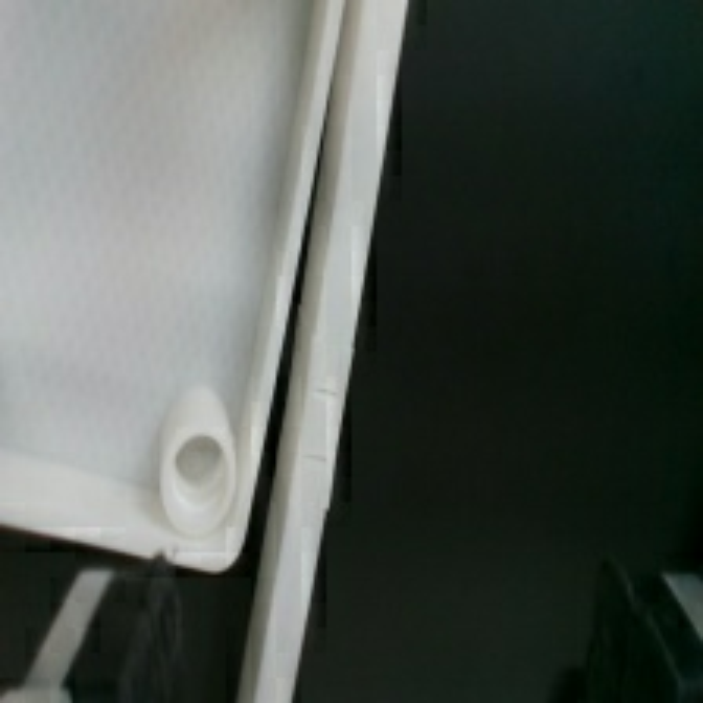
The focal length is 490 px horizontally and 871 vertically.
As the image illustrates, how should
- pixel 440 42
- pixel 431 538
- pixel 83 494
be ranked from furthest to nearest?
1. pixel 431 538
2. pixel 440 42
3. pixel 83 494

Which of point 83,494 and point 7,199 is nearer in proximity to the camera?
point 7,199

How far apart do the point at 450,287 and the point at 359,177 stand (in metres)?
0.086

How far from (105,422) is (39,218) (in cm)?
5.9

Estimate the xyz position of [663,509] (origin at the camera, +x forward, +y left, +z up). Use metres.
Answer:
(0.399, -0.246, -0.074)

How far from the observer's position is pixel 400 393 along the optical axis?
295 mm

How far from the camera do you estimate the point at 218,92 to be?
0.752 ft

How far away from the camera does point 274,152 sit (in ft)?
0.794

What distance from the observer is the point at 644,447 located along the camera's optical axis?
37.7 centimetres

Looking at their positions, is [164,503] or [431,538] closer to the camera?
[164,503]

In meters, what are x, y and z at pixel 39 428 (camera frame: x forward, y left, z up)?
(0.227, 0.145, -0.021)

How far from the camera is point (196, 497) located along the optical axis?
0.240 meters

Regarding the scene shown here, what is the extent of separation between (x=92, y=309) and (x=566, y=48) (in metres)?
0.267

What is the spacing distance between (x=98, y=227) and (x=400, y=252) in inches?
5.93

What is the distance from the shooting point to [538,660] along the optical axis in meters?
0.380

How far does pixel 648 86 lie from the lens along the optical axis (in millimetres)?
317

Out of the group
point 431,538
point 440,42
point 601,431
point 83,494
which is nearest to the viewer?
point 83,494

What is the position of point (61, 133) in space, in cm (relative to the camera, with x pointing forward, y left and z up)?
(21.1, 12.5, 5.1)

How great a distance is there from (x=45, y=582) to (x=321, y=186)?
0.173m

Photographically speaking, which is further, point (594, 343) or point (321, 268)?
point (594, 343)

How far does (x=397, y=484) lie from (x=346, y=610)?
0.055 meters

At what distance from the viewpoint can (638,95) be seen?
0.316m

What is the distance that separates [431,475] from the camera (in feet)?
1.030
